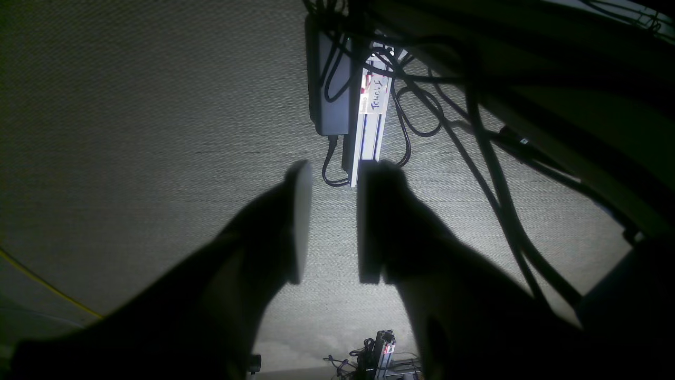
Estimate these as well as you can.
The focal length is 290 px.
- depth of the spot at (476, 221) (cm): 90.3
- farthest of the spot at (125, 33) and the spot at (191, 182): spot at (191, 182)
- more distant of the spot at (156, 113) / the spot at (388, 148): spot at (388, 148)
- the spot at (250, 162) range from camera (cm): 69.7
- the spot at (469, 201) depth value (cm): 85.4
